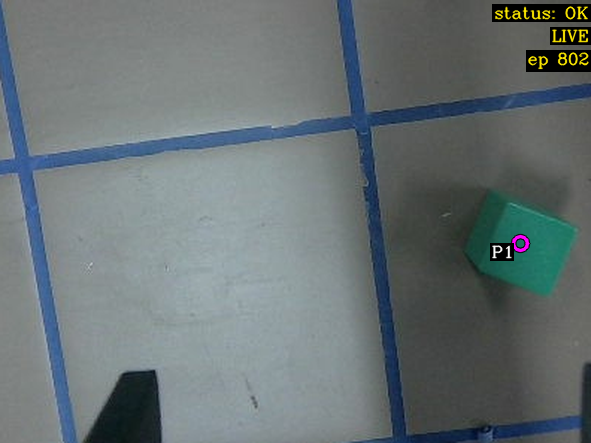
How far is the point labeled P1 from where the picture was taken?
Approx. 45 cm.

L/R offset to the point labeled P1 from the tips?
Right: 12 cm.

